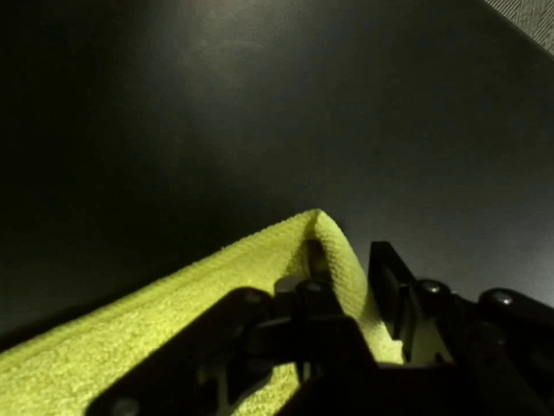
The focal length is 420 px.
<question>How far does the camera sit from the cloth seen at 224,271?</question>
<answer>Approximately 16.7 centimeters.</answer>
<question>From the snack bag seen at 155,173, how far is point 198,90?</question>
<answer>I can't find the snack bag in this picture.</answer>
